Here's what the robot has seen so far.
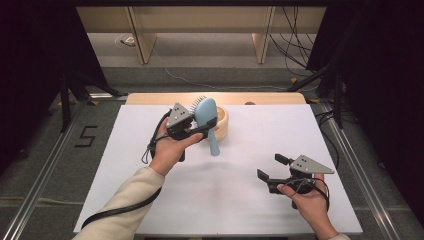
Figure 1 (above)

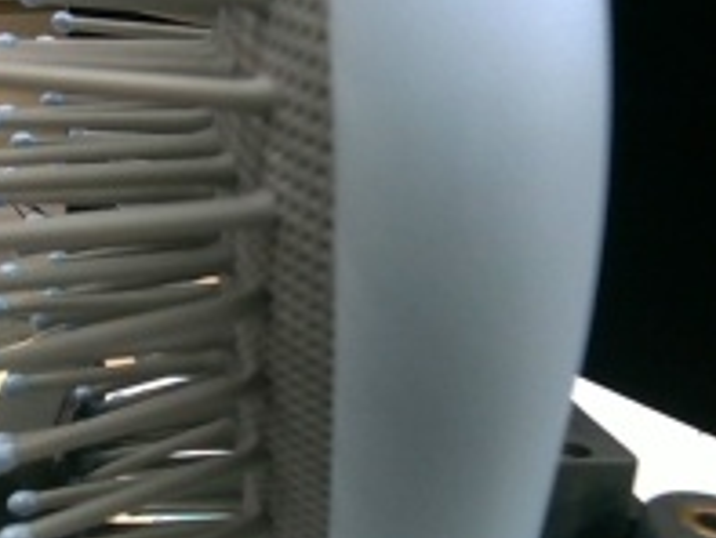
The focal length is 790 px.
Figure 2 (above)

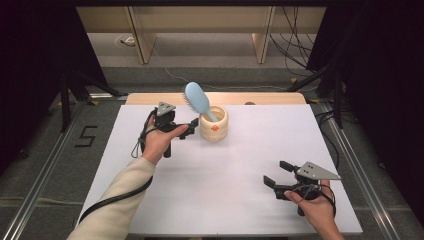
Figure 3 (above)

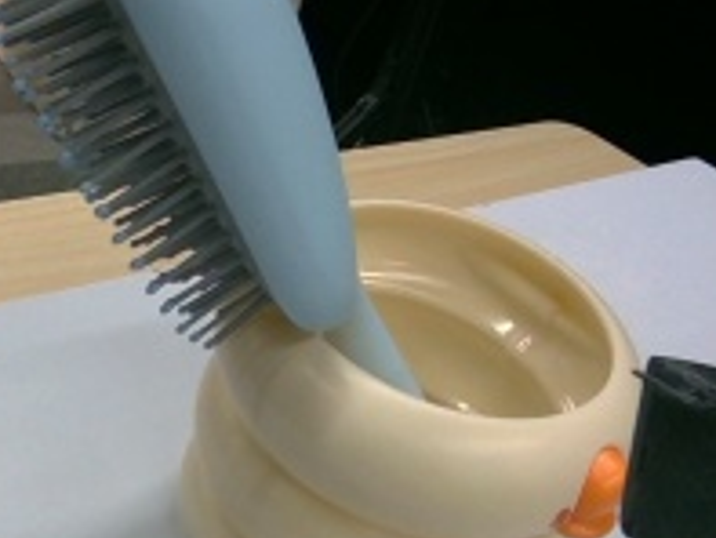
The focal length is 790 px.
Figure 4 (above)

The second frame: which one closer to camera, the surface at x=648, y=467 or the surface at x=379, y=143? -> surface at x=379, y=143
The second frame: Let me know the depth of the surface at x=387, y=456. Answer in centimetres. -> 5.4
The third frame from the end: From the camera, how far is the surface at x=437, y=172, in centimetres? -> 4.9
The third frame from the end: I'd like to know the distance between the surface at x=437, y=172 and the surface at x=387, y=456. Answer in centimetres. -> 1.9
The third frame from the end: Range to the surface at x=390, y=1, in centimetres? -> 4.8
